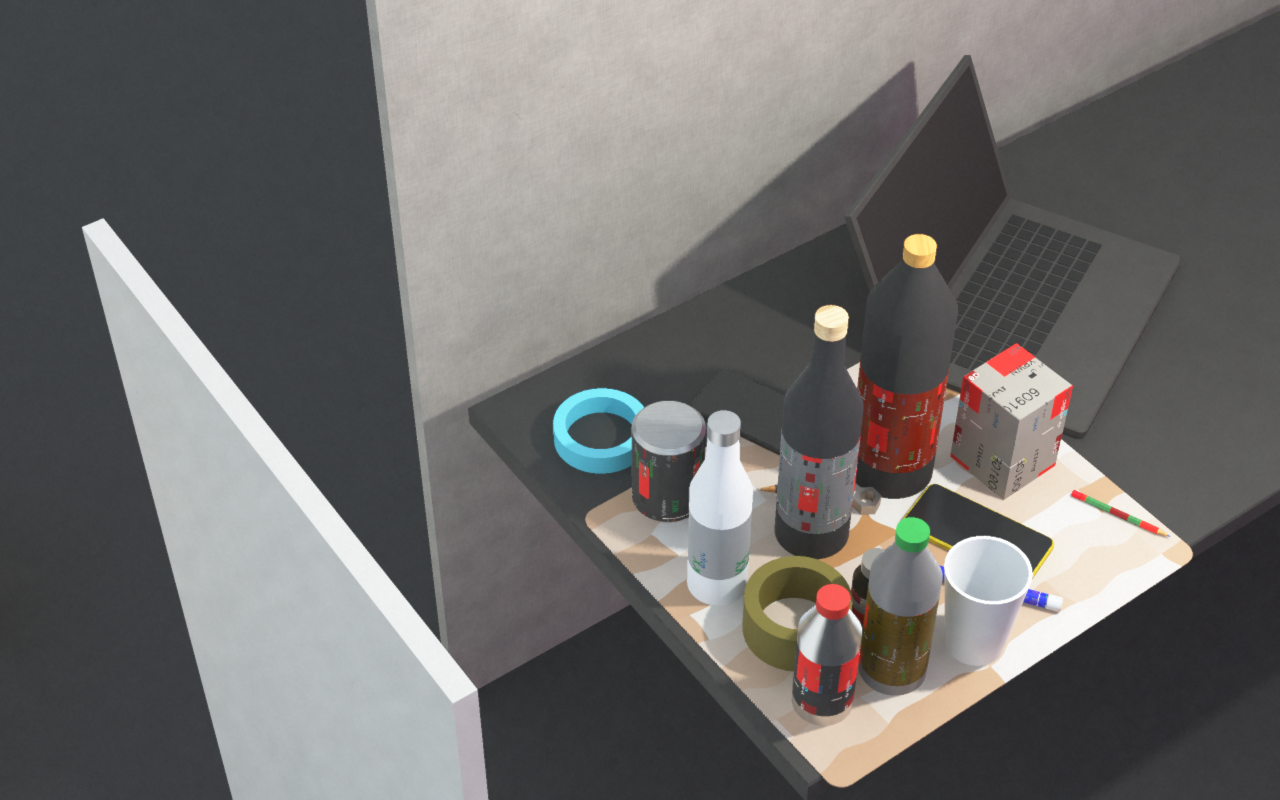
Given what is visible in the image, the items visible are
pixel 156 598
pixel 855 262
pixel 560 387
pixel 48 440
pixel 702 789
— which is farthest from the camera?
pixel 48 440

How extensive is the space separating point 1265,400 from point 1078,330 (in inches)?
8.38

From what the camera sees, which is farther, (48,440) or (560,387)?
(48,440)

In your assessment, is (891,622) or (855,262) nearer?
(891,622)

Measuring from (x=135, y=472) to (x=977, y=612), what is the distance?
5.030 ft

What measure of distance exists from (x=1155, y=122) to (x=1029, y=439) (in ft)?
2.188

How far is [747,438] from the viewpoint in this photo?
7.013ft

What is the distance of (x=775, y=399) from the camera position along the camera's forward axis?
2172 millimetres

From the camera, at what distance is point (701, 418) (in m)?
2.014

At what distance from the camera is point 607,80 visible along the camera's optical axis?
2.136 m

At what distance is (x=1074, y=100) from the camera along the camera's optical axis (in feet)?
8.849

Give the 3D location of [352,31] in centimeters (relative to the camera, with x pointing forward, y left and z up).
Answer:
(373.4, 53.2, 68.2)

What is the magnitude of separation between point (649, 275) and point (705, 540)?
541mm

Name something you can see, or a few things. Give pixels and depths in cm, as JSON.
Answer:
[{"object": "bottle", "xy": [826, 658], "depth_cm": 181.4}, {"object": "phone", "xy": [974, 520], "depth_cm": 205.3}]

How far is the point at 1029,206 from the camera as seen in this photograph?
238.7cm

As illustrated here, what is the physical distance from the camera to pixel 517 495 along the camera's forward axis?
2.490 m

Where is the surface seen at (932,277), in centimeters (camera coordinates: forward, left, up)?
(190.3, -27.6, 11.6)

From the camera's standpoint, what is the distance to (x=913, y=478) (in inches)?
81.34
